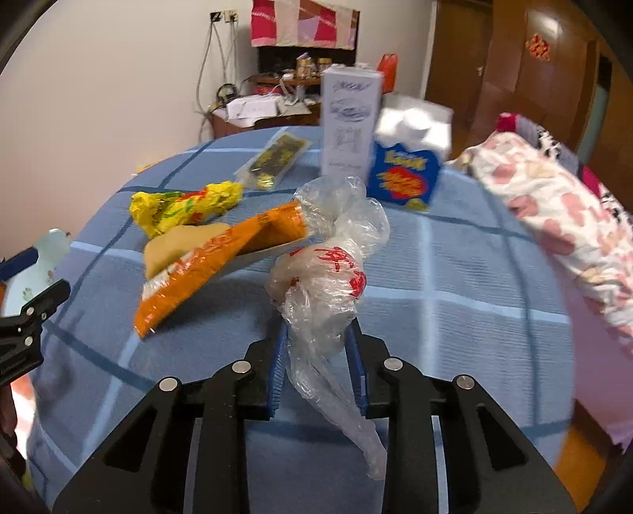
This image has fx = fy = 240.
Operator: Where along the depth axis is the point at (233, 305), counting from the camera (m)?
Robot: around 0.171 m
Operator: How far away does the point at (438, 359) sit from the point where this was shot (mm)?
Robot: around 136 mm
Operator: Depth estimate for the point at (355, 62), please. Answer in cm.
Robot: around 150.0 cm
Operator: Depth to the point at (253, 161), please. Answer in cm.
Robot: around 27.8 cm
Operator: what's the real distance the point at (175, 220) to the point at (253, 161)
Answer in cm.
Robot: around 13.3 cm
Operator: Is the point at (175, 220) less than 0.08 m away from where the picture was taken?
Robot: no
